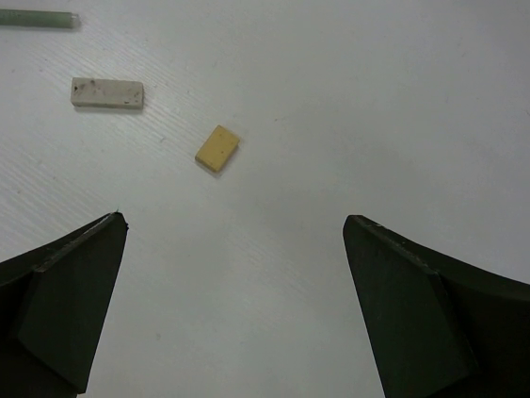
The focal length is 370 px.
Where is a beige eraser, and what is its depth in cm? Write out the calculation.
Position in the image: (108, 92)
Edge pixels: (72, 91), (143, 95)
Span in the image = sqrt((143 - 72)^2 + (95 - 91)^2) = 71 px
Physical span ≈ 5.4 cm
Depth = focal length * physical span / span in the image = 370 * 5.4 / 71 = 28.1 cm
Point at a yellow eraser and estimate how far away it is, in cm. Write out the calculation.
Position in the image: (217, 147)
Edge pixels: (205, 166), (231, 132)
Span in the image = sqrt((231 - 205)^2 + (166 - 132)^2) = 43 px
Physical span ≈ 3.4 cm
Depth = focal length * physical span / span in the image = 370 * 3.4 / 43 = 29.3 cm
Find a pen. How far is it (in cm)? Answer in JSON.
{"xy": [5, 17], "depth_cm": 29.3}
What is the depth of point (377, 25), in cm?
35.5
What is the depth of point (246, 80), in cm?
32.0
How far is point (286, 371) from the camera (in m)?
0.280
